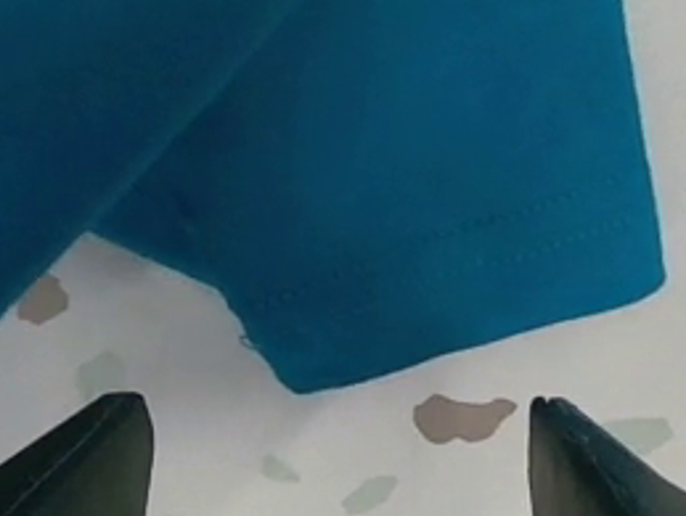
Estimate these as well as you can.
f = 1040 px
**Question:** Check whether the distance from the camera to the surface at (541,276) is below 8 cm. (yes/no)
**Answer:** No.

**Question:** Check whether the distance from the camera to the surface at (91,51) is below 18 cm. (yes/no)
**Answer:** Yes.

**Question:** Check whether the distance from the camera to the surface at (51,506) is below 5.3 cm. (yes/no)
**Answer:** No.

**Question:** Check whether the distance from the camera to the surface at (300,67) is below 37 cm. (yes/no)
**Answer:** Yes.

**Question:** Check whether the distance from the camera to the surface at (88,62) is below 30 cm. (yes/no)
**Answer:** Yes.

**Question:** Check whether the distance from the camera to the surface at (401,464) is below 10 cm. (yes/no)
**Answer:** No.

